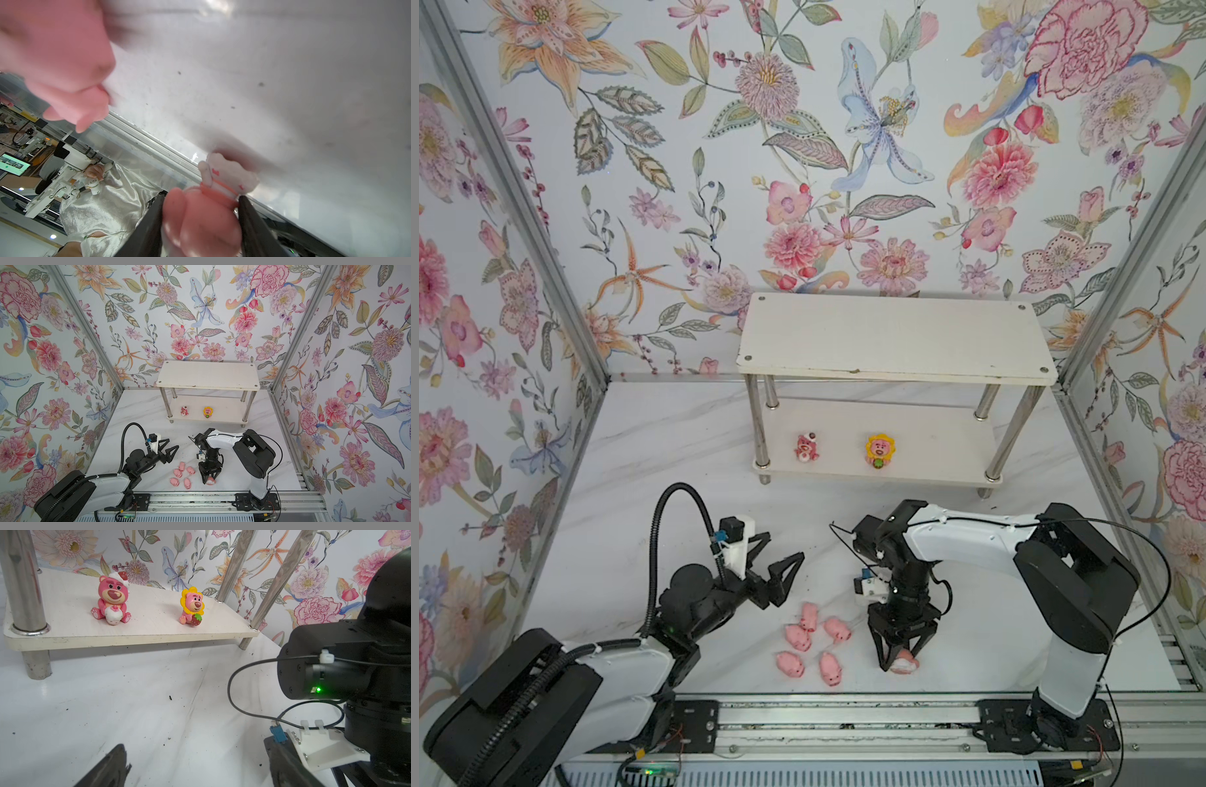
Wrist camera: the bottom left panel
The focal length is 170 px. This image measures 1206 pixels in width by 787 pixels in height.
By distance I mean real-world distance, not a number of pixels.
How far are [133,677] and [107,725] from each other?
0.277 feet

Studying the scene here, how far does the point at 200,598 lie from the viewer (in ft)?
1.059

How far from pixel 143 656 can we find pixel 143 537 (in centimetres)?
41.3

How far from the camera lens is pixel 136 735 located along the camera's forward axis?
0.202m

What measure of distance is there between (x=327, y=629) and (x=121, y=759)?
0.617 ft

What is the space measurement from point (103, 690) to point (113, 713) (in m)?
0.038

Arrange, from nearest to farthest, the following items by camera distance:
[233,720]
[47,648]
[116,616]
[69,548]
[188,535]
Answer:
[47,648] < [116,616] < [233,720] < [69,548] < [188,535]

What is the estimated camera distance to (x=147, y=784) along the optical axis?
0.559 feet

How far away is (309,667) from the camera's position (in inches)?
5.88

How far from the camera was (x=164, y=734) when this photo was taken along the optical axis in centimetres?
21.6

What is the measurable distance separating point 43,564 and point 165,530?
356mm

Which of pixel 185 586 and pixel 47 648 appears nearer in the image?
pixel 47 648

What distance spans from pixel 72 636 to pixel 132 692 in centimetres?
10.2

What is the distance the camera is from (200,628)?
34.9 cm

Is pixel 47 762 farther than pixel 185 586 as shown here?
No

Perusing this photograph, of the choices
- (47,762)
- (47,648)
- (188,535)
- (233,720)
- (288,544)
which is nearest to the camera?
(47,762)

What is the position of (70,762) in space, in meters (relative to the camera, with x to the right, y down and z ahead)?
(-0.132, 0.095, 0.157)

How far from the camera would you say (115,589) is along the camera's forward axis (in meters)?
0.217

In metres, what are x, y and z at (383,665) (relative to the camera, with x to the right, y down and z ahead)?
(0.142, 0.005, 0.139)

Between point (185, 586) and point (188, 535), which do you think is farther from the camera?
point (185, 586)

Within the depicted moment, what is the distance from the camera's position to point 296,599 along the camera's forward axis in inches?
27.09

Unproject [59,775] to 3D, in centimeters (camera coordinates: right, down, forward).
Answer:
(-13.4, 10.1, 14.7)

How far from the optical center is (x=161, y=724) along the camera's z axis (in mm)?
225
